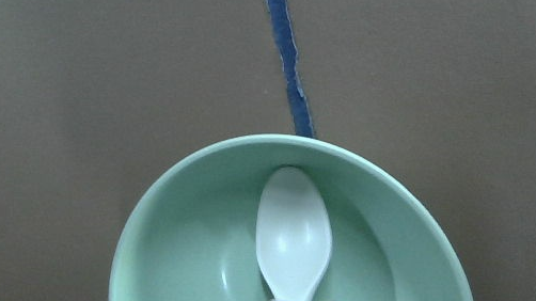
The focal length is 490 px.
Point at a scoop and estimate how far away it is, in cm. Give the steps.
Location: (294, 224)
Opposite edges: (256, 236), (331, 236)
Size in pixels = 331 - 256 = 75 px
True size ≈ 3.3 cm
Depth = focal length × true size / size in pixels = 490 × 3.3 / 75 = 21.6 cm
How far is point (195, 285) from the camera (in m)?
0.221
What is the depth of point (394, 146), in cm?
22.3
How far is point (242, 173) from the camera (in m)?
0.215
